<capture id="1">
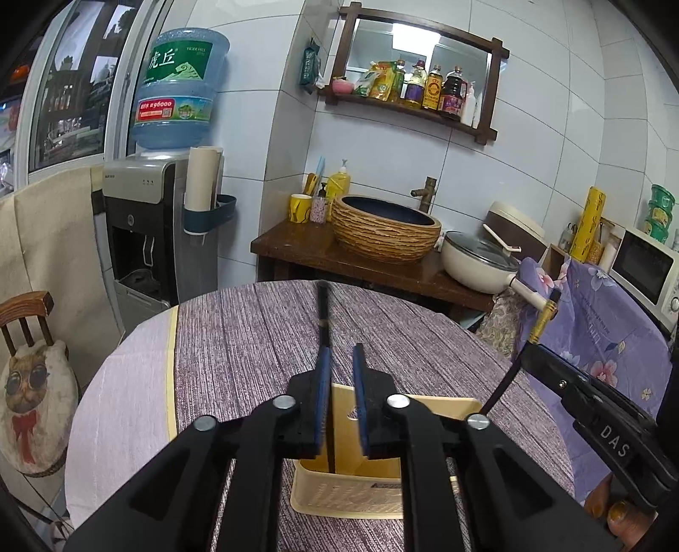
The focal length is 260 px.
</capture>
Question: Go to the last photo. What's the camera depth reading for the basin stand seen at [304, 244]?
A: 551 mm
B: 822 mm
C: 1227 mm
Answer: B

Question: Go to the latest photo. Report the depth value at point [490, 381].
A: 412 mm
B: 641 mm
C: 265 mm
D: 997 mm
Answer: A

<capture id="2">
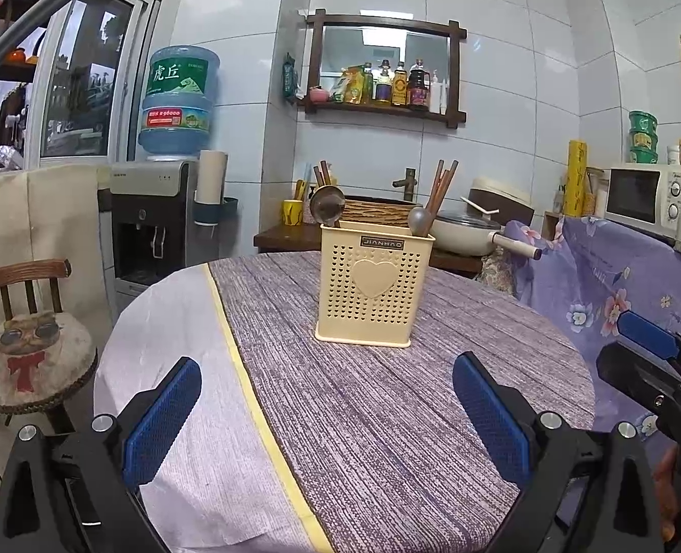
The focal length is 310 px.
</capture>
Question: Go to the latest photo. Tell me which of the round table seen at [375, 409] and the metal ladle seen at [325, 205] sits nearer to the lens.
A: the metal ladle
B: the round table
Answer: B

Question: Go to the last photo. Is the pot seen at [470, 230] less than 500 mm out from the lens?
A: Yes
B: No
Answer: B

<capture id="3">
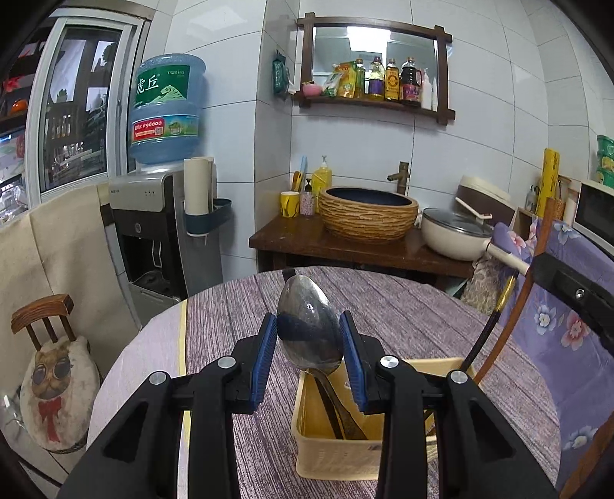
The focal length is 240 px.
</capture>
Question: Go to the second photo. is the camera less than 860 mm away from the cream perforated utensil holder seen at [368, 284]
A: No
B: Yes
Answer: B

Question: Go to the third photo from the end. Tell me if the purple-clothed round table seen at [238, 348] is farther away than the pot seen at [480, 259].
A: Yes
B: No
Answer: B

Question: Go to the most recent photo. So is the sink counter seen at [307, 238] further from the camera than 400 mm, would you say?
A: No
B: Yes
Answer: B

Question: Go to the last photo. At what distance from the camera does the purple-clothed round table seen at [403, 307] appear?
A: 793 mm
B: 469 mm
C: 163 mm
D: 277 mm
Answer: B

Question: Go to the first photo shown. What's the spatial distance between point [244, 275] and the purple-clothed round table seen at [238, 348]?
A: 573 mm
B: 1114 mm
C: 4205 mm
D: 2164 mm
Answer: A

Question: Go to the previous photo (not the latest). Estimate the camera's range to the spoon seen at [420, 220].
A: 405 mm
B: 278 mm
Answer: A

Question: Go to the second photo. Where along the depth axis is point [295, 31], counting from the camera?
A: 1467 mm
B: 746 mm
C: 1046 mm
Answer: C

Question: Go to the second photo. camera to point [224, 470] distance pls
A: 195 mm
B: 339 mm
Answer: A

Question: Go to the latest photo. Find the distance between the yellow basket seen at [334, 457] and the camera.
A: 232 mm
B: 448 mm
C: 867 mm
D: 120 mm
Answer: D

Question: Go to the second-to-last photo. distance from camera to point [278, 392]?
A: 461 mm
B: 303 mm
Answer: B

